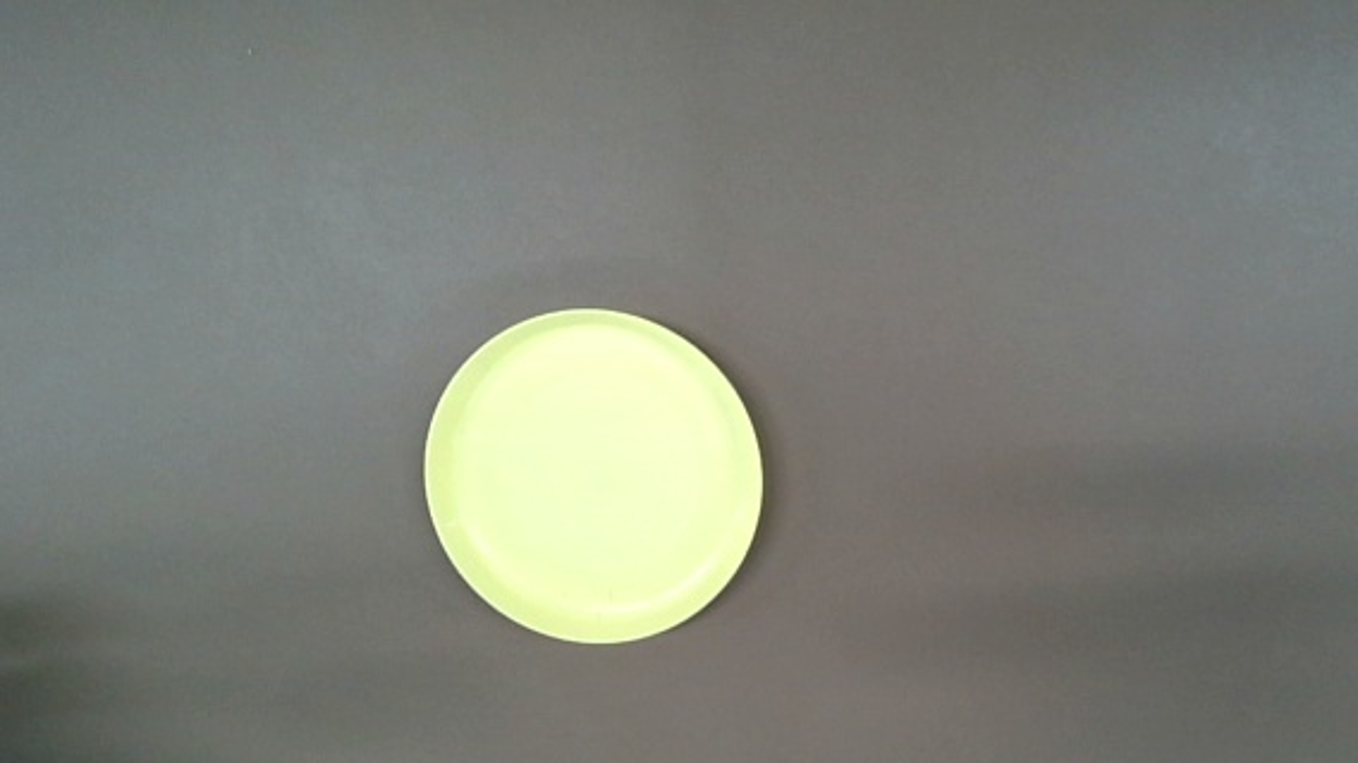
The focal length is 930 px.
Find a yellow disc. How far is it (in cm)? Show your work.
Position in the image: (591, 450)
Opposite edges: (426, 477), (761, 477)
Size in the image = 761 - 426 = 335 px
Actual size ~ 18.9 cm
Distance from the camera = focal length * actual size / size in the image = 930 * 18.9 / 335 = 52.5 cm
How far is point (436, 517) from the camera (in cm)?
52.3
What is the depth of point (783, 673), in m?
0.543
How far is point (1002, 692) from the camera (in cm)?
53.8
